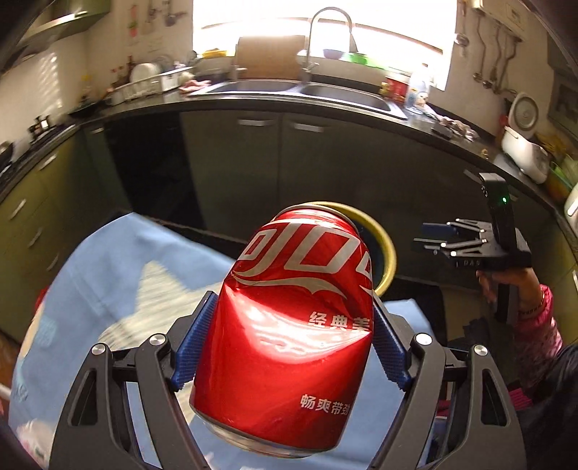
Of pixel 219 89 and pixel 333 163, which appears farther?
pixel 219 89

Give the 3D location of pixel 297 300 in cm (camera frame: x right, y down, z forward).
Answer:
(0.4, 2.5, 8.9)

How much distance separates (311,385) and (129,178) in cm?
137.3

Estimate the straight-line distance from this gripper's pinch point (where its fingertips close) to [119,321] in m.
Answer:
0.23

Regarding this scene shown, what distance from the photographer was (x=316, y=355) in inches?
2.83

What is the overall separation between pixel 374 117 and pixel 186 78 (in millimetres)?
1008

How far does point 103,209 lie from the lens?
1.18 meters

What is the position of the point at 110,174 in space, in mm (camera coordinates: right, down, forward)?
(-1099, -399, 1021)

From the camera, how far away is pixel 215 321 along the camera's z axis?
88 millimetres

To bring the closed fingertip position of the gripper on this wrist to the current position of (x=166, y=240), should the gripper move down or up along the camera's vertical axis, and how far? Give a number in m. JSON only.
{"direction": "up", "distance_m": 0.033}

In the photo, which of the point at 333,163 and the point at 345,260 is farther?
the point at 333,163

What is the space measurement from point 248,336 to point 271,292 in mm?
22

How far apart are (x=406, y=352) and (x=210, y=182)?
960 mm

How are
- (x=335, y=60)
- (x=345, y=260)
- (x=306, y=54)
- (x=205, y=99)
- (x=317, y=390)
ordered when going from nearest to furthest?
(x=317, y=390) → (x=345, y=260) → (x=205, y=99) → (x=306, y=54) → (x=335, y=60)

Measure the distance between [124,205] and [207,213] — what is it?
2.421 ft

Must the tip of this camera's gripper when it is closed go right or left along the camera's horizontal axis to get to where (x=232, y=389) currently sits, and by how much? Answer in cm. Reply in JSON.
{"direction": "left", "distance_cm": 1.9}

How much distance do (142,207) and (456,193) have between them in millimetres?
1624

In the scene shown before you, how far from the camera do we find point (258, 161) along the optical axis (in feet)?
2.54

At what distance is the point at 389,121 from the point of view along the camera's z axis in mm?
542

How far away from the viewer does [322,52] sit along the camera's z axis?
0.82 metres

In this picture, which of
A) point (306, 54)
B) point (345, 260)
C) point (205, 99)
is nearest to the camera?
point (345, 260)

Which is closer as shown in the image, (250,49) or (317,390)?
(317,390)

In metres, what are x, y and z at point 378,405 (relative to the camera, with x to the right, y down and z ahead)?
(0.095, 0.174, 0.170)

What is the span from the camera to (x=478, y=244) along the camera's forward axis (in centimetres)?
19.1

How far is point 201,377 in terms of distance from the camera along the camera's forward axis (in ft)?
0.23

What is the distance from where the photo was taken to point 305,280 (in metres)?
0.09

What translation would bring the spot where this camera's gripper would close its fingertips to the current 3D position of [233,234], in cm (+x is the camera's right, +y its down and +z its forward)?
(-27.9, -5.7, 99.6)
